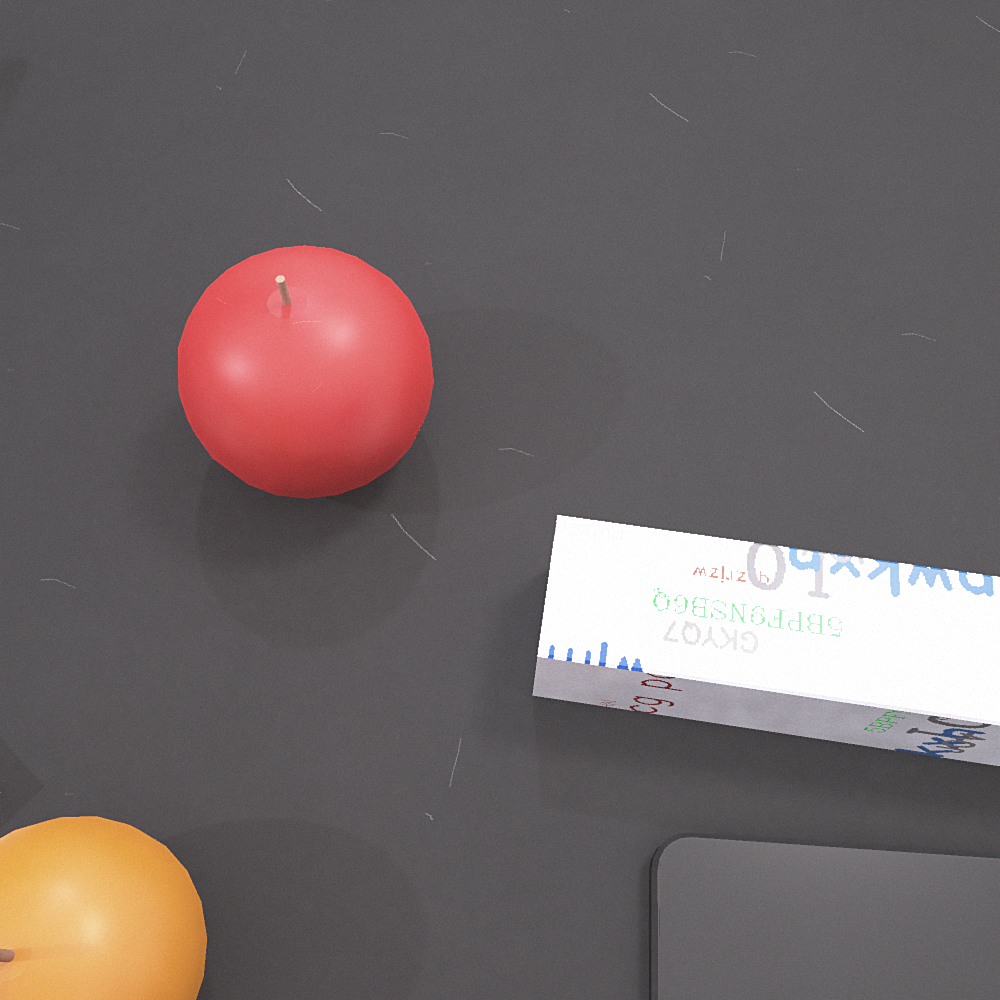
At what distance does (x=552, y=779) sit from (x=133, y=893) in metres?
0.117

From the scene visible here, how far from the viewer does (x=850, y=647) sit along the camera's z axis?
0.270 metres

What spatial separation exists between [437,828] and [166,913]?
0.261 feet

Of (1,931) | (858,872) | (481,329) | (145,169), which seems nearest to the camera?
(1,931)

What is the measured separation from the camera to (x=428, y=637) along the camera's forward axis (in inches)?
12.28

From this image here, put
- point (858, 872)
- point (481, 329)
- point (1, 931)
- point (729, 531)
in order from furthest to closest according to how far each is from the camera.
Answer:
point (481, 329), point (729, 531), point (858, 872), point (1, 931)

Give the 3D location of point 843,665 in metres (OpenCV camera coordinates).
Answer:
(0.091, 0.044, 0.267)

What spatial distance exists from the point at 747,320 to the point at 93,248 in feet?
0.803

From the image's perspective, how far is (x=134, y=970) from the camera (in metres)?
0.222

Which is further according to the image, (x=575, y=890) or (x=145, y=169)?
(x=145, y=169)

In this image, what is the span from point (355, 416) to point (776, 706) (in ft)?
0.464

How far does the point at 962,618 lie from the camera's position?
0.897 ft

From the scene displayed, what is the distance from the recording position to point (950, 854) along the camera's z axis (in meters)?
0.277

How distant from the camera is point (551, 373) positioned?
0.355 m

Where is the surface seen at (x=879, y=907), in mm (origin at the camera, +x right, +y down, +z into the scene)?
(102, 109, 270)

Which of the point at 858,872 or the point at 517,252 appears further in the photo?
the point at 517,252

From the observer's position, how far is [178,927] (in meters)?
0.235

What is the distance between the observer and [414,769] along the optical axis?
0.294 m

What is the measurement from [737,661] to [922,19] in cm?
32.7

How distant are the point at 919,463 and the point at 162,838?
0.266m

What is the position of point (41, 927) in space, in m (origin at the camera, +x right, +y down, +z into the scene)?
(-0.099, 0.093, 0.219)

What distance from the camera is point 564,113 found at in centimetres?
41.2
